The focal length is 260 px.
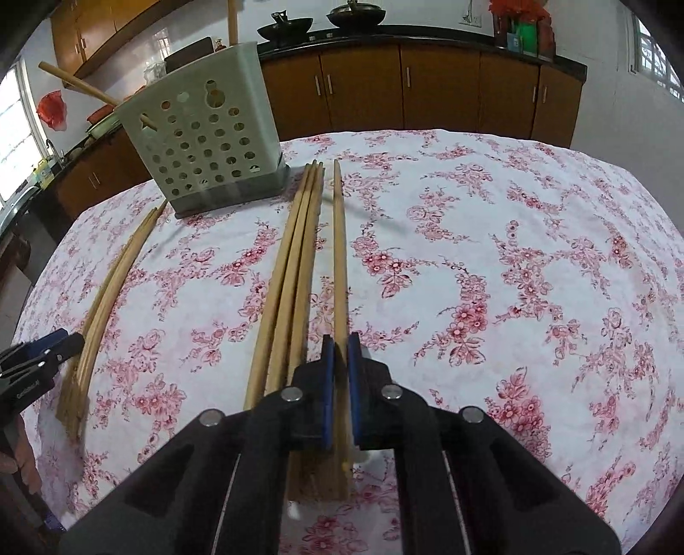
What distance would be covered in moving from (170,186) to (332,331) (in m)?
0.217

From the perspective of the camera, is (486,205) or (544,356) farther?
(486,205)

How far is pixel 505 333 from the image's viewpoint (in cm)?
12.3

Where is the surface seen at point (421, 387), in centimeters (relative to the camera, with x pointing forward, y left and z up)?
(11.4, -3.9, -5.2)

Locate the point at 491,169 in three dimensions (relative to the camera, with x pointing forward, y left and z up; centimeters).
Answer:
(23.0, -16.3, 11.7)

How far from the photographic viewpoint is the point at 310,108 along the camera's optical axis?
1.134 metres

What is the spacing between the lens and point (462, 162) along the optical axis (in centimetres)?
24.1

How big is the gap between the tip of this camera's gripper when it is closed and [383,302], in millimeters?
38

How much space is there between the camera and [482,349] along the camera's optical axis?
0.394 ft

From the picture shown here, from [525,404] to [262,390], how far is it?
13.4cm

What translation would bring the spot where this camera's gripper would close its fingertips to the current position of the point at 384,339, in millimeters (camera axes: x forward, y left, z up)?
(4, -22, 5)

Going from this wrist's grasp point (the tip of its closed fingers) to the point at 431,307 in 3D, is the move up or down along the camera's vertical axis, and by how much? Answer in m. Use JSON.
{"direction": "up", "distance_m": 0.020}

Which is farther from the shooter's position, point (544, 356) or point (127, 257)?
point (127, 257)

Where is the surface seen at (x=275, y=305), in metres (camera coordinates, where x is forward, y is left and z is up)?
(0.151, 0.038, -0.016)

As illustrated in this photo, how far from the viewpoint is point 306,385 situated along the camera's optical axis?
84 millimetres

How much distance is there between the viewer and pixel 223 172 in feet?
0.684

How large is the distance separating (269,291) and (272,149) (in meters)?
0.134

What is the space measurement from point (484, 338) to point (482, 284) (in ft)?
0.120

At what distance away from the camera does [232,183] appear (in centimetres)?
21.9

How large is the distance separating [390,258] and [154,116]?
8.89 inches

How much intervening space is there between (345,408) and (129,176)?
215.2 centimetres

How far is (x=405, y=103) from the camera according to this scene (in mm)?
1091

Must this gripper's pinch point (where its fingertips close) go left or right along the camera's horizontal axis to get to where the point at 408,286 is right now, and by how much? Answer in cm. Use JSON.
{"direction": "right", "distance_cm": 4.0}

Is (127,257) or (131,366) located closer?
(131,366)

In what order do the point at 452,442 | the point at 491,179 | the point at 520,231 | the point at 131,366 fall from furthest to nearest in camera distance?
1. the point at 491,179
2. the point at 520,231
3. the point at 131,366
4. the point at 452,442

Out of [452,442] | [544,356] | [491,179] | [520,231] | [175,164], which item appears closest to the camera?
[452,442]

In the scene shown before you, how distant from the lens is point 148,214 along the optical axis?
0.258 m
